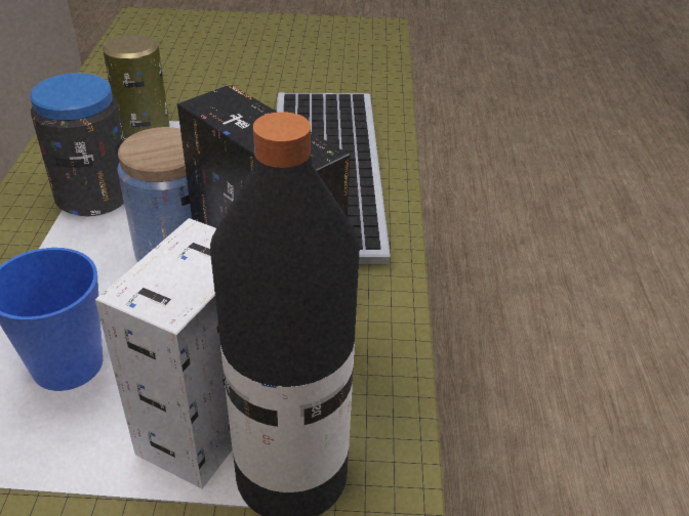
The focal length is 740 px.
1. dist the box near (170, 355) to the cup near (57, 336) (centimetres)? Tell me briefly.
Approximately 16.0 cm.
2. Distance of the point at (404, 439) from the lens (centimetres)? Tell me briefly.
Estimated at 61.5 cm.
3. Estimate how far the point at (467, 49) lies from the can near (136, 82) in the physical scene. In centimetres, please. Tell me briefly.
It's about 202.6 cm.
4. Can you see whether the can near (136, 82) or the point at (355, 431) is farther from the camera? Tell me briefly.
Probably the can near (136, 82).
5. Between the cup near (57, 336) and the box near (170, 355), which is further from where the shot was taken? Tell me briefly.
The more distant is the cup.
